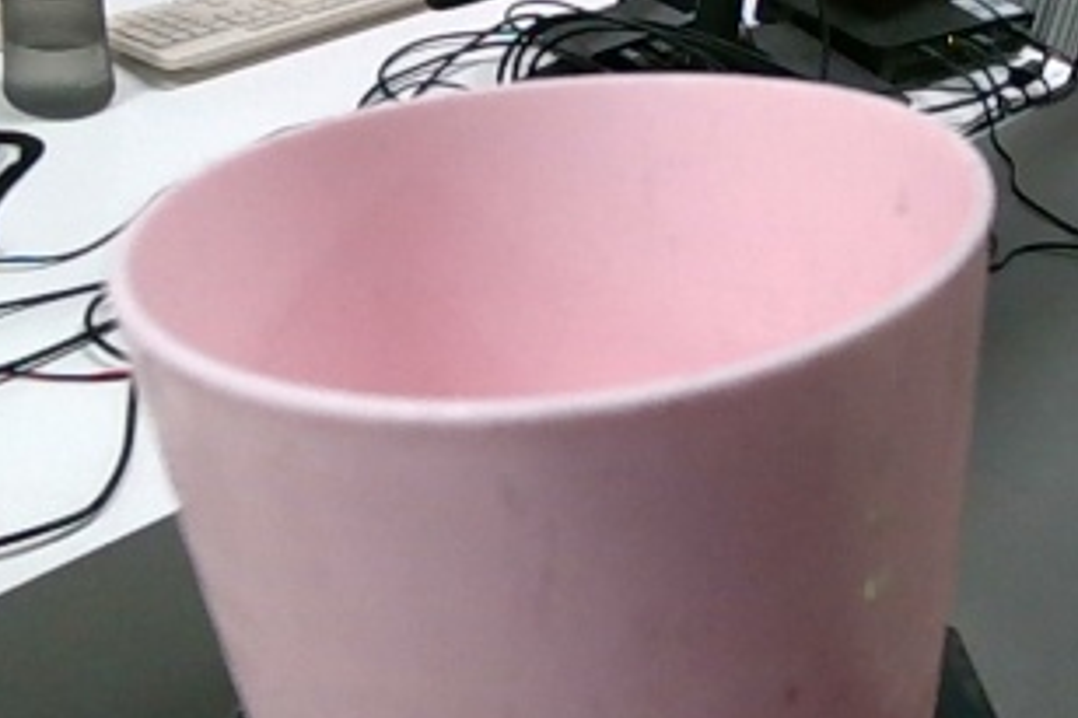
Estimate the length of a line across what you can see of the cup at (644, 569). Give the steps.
Real size ≈ 6.3 cm
Endpoints: (197, 569), (953, 569)
Size in the image = 953 - 197 = 756 px
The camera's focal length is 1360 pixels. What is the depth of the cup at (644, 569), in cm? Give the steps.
Distance from the camera = focal length · real size / size in the image = 1360 · 6.3 / 756 = 11.3 cm
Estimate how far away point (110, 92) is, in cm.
106.2
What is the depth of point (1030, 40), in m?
1.419
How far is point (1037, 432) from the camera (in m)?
0.898
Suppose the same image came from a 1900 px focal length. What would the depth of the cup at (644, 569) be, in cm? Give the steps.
Distance from the camera = focal length · real size / size in the image = 1900 · 6.3 / 756 = 15.8 cm
